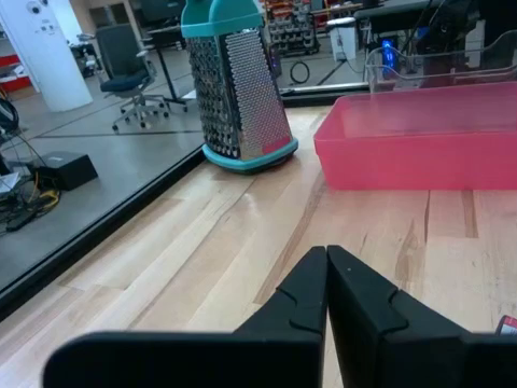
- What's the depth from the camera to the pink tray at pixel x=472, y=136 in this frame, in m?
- About 0.342 m
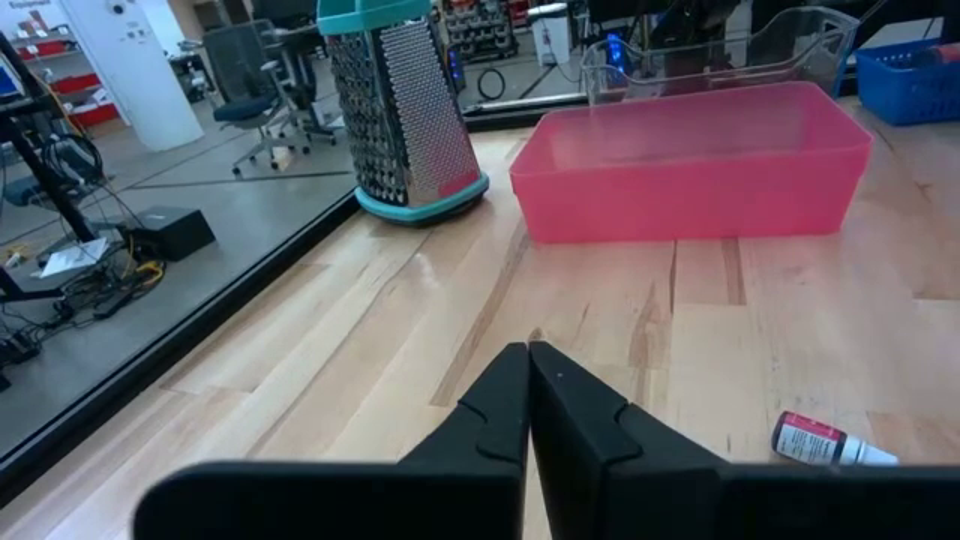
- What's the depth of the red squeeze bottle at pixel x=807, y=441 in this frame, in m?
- About 0.202 m
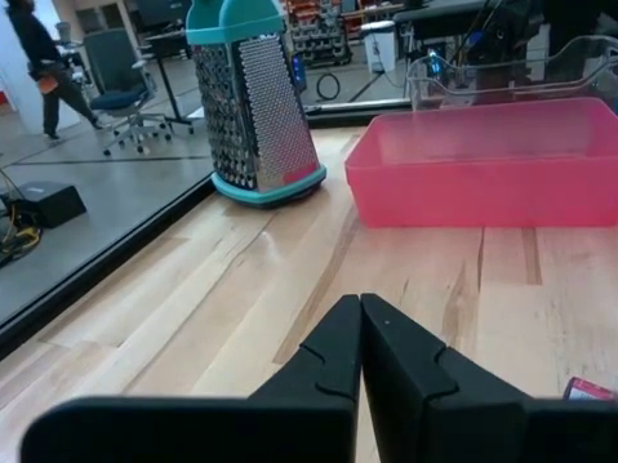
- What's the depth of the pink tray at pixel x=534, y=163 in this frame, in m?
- About 0.341 m
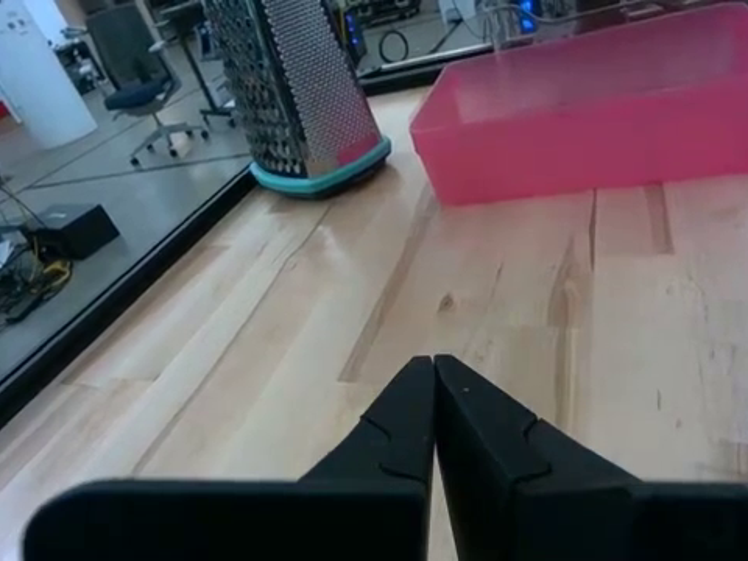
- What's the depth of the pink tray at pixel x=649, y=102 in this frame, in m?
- About 0.314 m
